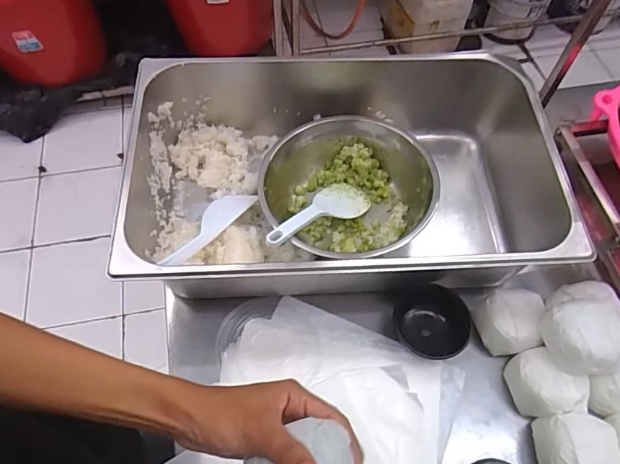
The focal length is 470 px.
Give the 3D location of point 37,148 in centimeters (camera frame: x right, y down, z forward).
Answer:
(-103.9, -32.0, 178.5)

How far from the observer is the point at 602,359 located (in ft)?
1.66

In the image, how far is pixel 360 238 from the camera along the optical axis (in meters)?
0.65

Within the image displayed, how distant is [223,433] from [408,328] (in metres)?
0.32

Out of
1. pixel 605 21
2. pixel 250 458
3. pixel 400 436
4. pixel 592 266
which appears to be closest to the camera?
pixel 250 458

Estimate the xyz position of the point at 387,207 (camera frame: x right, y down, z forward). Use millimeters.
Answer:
(112, -36, 676)

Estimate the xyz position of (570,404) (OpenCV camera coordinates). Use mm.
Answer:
(294, 195, 528)

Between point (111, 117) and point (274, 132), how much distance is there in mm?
1341

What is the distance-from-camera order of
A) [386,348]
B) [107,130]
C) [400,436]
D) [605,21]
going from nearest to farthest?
[400,436], [386,348], [107,130], [605,21]

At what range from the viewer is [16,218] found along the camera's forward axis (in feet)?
5.81

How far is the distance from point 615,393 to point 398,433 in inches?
10.06

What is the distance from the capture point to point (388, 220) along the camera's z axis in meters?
0.66

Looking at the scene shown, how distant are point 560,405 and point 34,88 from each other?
191.8 cm

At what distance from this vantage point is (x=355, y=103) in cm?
70.8

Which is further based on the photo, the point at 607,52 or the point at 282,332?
the point at 607,52

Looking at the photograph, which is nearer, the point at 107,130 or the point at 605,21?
the point at 107,130

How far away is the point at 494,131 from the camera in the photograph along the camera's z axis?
72.3 centimetres

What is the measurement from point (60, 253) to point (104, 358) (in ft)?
4.51

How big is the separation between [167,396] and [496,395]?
1.339 ft

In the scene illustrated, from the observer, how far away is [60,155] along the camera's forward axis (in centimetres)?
176.7

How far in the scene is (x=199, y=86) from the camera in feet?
2.16

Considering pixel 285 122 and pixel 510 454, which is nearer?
pixel 510 454

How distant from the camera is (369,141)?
27.09 inches
